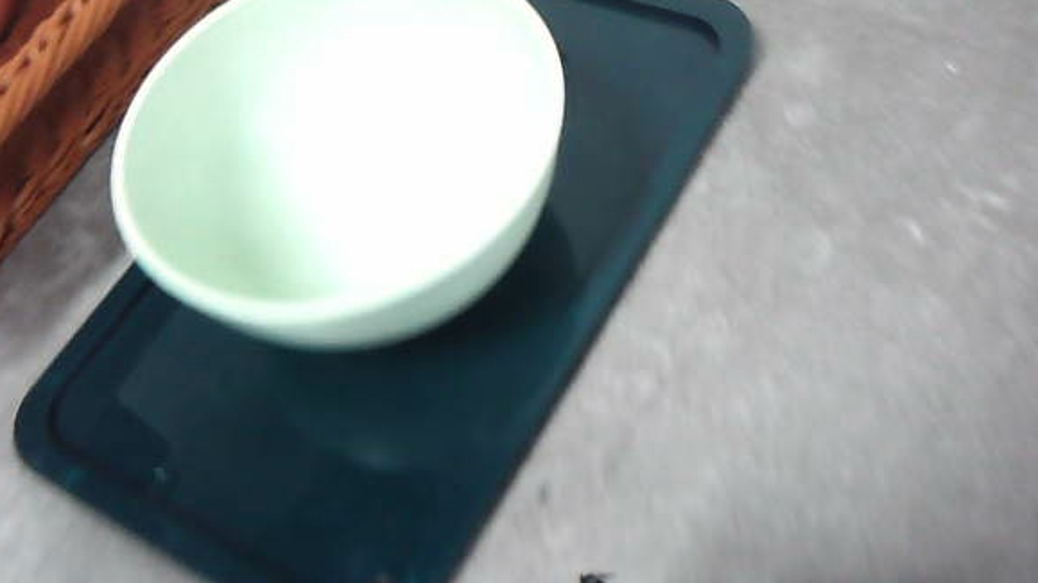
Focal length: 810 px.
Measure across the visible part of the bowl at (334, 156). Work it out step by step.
Physical size ≈ 12.9 cm
Edge pixels: (113, 165), (553, 165)
Size in the image = 553 − 113 = 440 px
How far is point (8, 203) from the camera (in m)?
0.299
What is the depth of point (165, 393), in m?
0.276
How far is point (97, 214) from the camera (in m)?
0.316
